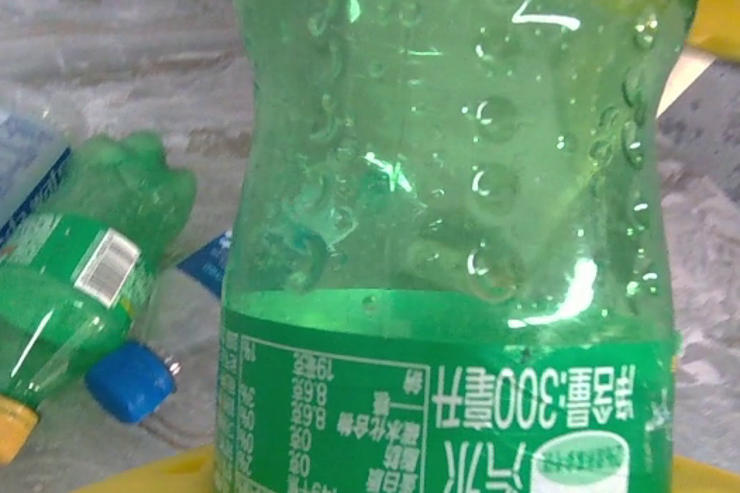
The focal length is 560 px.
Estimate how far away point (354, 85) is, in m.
0.061
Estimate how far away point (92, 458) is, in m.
0.237
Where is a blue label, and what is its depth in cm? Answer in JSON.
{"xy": [206, 265], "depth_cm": 24.9}
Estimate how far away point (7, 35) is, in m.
0.361
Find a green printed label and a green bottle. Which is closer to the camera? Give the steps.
Green printed label: at (393, 469), depth ≈ 5.2 cm
Green bottle: at (55, 303), depth ≈ 21.4 cm
Comparison: 5.2 < 21.4
Closer to the camera: green printed label
